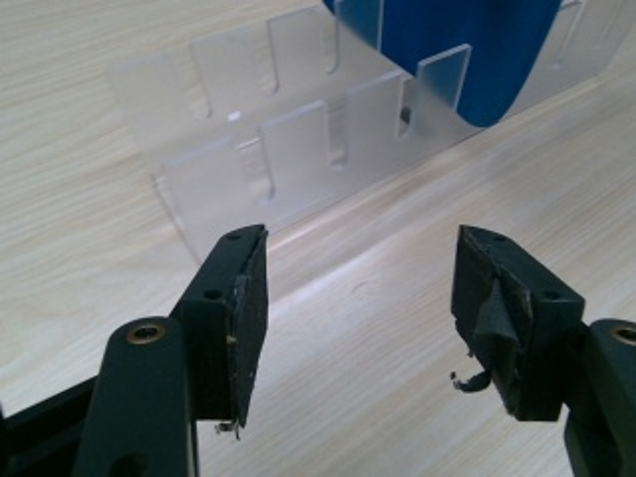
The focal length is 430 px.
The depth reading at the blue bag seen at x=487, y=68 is 18.9 centimetres.
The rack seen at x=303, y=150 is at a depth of 17.8 centimetres.
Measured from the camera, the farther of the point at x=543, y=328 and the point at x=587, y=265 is the point at x=587, y=265.
